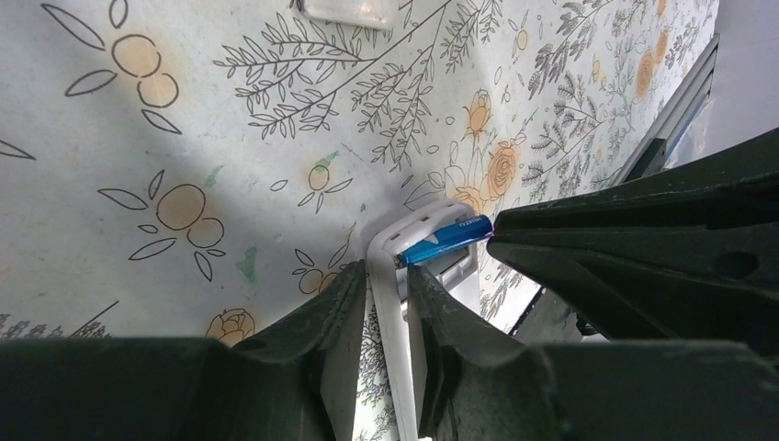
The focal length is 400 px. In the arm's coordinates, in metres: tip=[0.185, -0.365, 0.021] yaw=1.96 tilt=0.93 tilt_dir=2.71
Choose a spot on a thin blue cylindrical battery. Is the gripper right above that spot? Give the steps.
Thin blue cylindrical battery: pixel (456, 236)
Spot straight below the gripper: (385, 274)
Offset right in the picture ≈ 0.030 m
Offset up in the picture ≈ 0.010 m
Picture right, in the arm's axes = (cos(yaw), sin(yaw)) = (cos(1.96), sin(1.96)) = (-0.379, 0.925)
Picture up, in the arm's axes = (-sin(yaw), cos(yaw)) = (-0.925, -0.379)
Move = offset right × picture right + offset up × picture up = 0.030 × (-0.379, 0.925) + 0.010 × (-0.925, -0.379) = (-0.021, 0.024) m
New position = tip + move = (0.185, -0.365) + (-0.021, 0.024) = (0.164, -0.341) m
Length of the move = √((-0.021)² + 0.024²) = 0.032 m
Lined up (within 0.02 m)? 0.032 ≥ 0.02, so no
